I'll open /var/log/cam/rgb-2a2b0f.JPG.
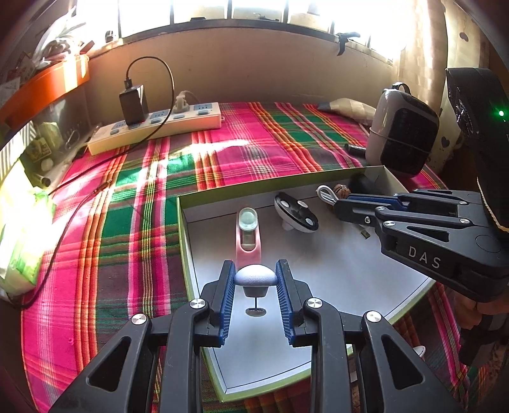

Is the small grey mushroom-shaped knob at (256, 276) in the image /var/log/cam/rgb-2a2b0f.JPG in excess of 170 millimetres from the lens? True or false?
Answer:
False.
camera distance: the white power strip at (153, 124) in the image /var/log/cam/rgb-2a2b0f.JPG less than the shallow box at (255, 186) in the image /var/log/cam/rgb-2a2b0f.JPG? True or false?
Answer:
False.
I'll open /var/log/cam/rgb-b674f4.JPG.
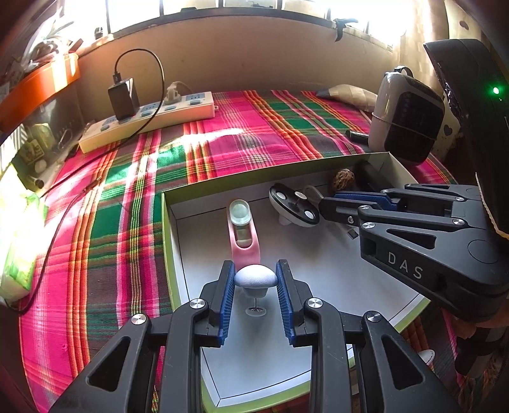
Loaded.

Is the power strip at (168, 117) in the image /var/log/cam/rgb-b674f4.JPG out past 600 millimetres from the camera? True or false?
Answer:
False.
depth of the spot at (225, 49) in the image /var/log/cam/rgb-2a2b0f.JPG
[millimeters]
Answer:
334 millimetres.
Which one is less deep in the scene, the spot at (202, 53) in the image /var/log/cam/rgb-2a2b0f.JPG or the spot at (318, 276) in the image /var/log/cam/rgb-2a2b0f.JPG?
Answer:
The spot at (318, 276) in the image /var/log/cam/rgb-2a2b0f.JPG.
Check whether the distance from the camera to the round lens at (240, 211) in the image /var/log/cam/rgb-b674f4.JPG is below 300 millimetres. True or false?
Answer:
True.
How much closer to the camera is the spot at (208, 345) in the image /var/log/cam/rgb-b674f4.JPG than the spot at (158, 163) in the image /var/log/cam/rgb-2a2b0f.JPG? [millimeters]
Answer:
168 millimetres.
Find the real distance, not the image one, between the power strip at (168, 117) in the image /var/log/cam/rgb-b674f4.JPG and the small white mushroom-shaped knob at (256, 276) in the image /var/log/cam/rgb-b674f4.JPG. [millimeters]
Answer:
271 millimetres.
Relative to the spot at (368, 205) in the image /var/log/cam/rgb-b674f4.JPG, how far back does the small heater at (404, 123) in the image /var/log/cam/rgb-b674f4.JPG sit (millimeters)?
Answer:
65 millimetres.
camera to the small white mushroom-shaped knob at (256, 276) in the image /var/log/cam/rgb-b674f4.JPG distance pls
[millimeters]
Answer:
105 millimetres.
